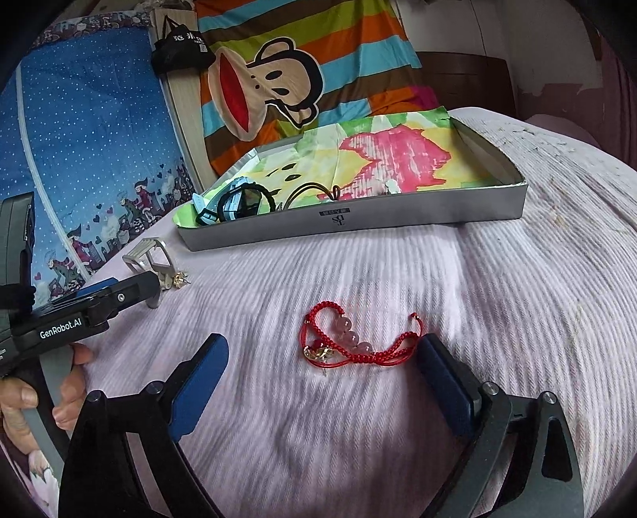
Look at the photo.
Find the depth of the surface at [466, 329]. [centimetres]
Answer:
9.9
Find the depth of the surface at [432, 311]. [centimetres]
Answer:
11.2
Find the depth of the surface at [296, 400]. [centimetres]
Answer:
10.4
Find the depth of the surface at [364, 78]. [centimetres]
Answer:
100.4
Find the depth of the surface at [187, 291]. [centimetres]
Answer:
18.4
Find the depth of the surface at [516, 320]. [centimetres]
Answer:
8.8
